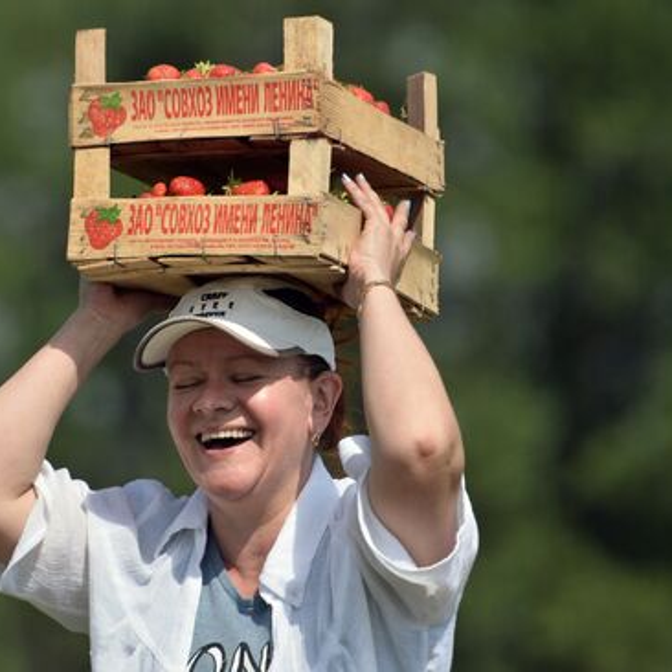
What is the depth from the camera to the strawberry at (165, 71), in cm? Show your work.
Opposite edges: (145, 74), (181, 72)
Physical size parallel to the image plane ≈ 8.0 cm
Apparent size = √((181 − 145)² + (74 − 72)²) = 36 px
Focal length ≈ 4940 px
Depth = focal length × physical size ÷ apparent size = 4940 × 8.0 ÷ 36 = 1097.8 cm
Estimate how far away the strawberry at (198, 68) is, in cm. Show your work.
Opposite edges: (181, 71), (215, 66)
Physical size parallel to the image plane ≈ 7.6 cm
Apparent size = √((215 − 181)² + (71 − 66)²) = 34 px
Depth = focal length × physical size ÷ apparent size = 4940 × 7.6 ÷ 34 = 1104.2 cm
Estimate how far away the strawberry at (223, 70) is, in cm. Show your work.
Opposite edges: (208, 72), (241, 72)
Physical size parallel to the image plane ≈ 7.3 cm
Apparent size = 241 − 208 = 33 px
Depth = focal length × physical size ÷ apparent size = 4940 × 7.3 ÷ 33 = 1092.8 cm
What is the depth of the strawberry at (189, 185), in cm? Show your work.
Opposite edges: (167, 187), (205, 187)
Physical size parallel to the image plane ≈ 8.4 cm
Apparent size = 205 − 167 = 38 px
Depth = focal length × physical size ÷ apparent size = 4940 × 8.4 ÷ 38 = 1092.0 cm
